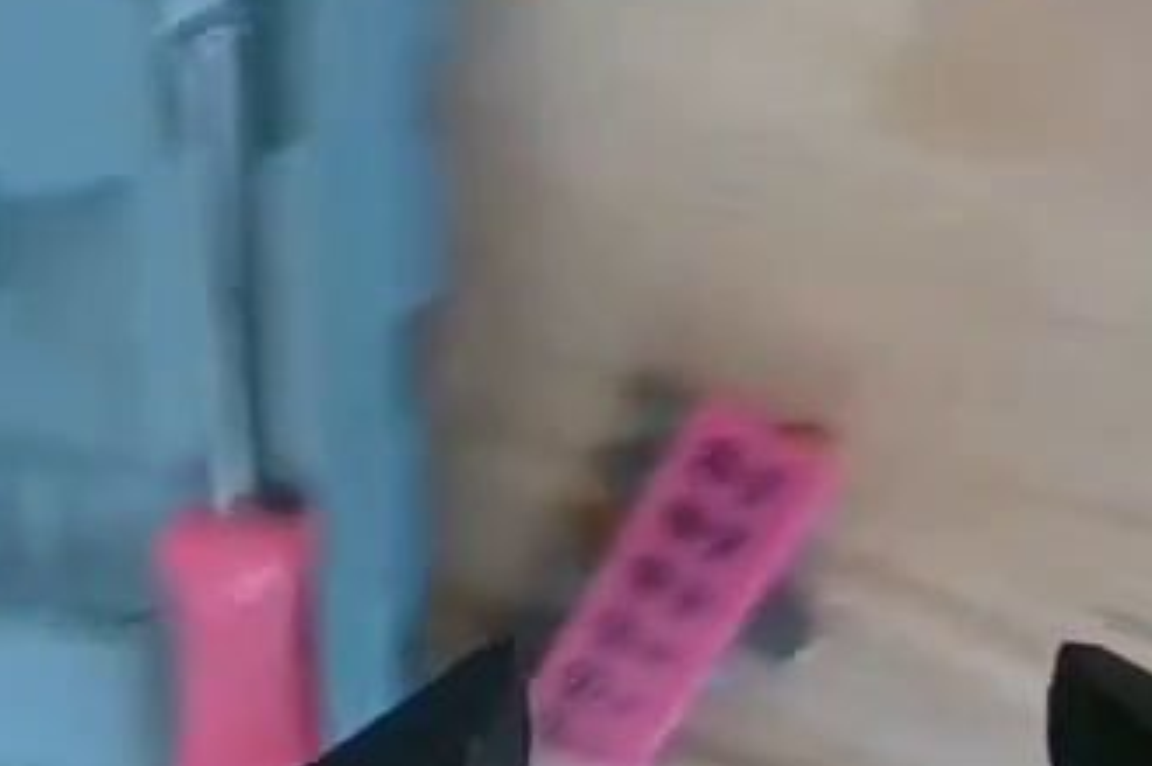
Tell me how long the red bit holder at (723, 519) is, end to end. Approximately 5.0 centimeters.
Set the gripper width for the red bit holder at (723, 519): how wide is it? Just about 1.8 centimeters.
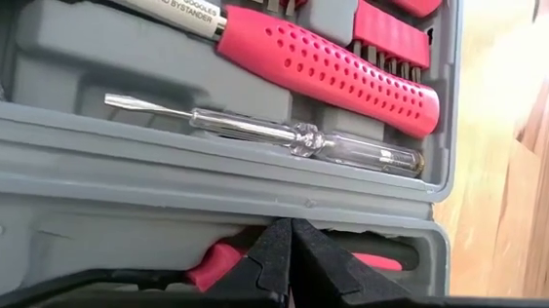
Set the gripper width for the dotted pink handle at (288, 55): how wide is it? Just about 2.0 centimeters.
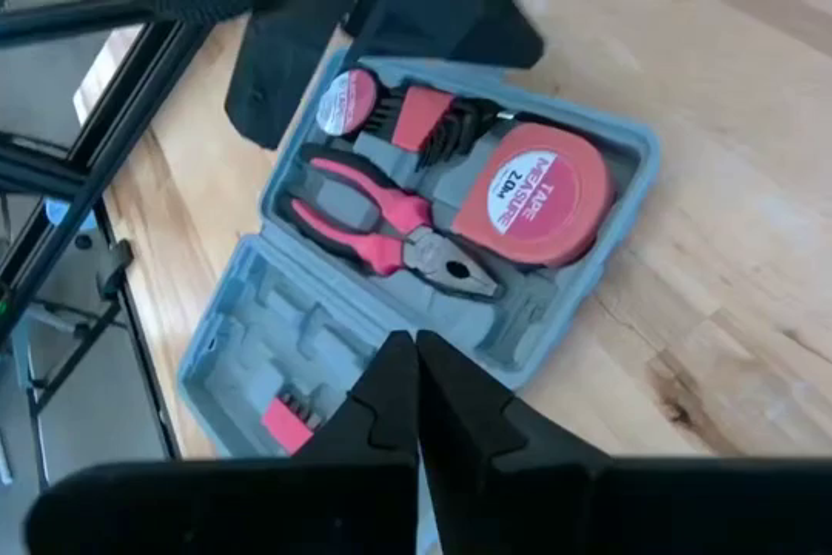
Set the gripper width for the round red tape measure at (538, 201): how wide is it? Just about 5.8 centimeters.
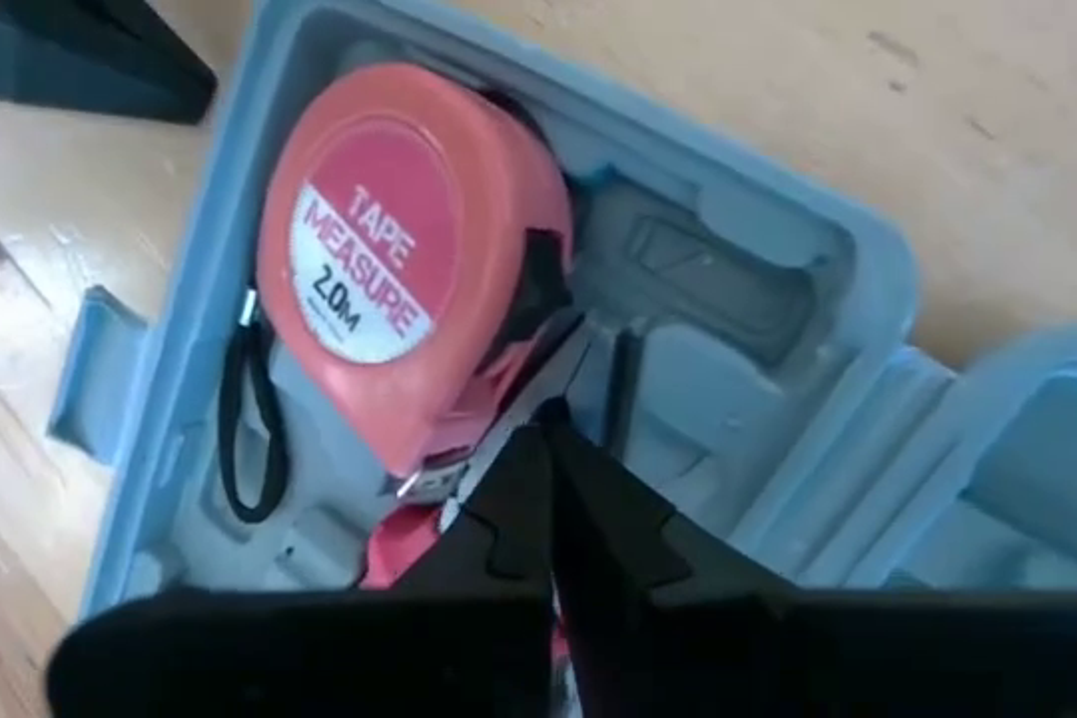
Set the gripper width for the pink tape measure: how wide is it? Just about 5.5 centimeters.
